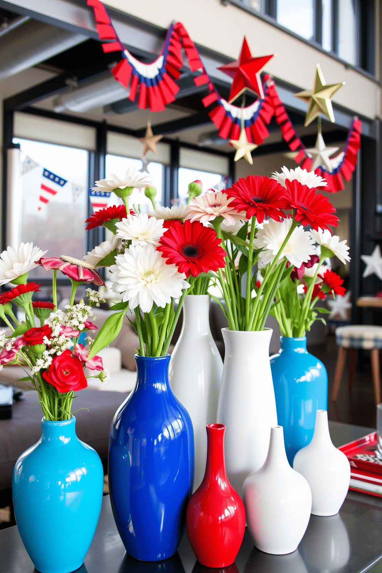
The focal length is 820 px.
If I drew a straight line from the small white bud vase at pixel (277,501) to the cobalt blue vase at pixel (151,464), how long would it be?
18.2 centimetres
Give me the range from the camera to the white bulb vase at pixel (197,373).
122.4 centimetres
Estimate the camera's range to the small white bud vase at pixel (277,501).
110.8 centimetres
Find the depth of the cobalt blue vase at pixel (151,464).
107.2 centimetres
